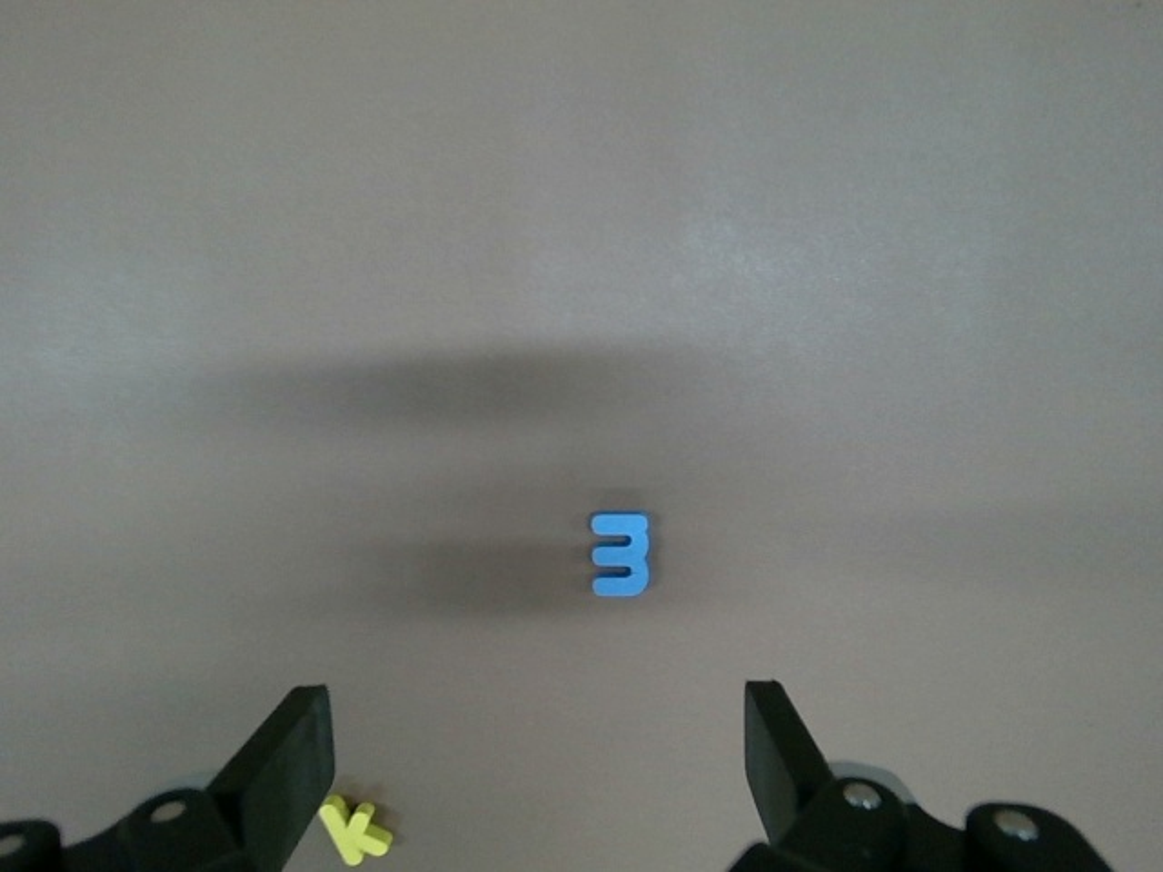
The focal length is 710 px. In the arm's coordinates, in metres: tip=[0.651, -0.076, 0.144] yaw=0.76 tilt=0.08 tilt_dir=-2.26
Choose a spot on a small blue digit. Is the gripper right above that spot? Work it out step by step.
Small blue digit: pixel (627, 525)
Where the gripper would land: (582, 533)
Offset right in the image ≈ 0.020 m
Offset up in the image ≈ 0.005 m
Image right, in the arm's axes = (cos(yaw), sin(yaw)) = (cos(0.76), sin(0.76)) = (0.725, 0.689)
Image up, in the arm's axes = (-sin(yaw), cos(yaw)) = (-0.689, 0.725)
Move = offset right · image right + offset up · image up = 0.020 · (0.725, 0.689) + 0.005 · (-0.689, 0.725) = (0.011, 0.017) m
Target = tip + move = (0.651, -0.076) + (0.011, 0.017) = (0.662, -0.059) m
Length of the move = √(0.011² + 0.017²) = 0.02025 m
Lined up (within 0.02 m)? 0.02025 ≥ 0.02, so no
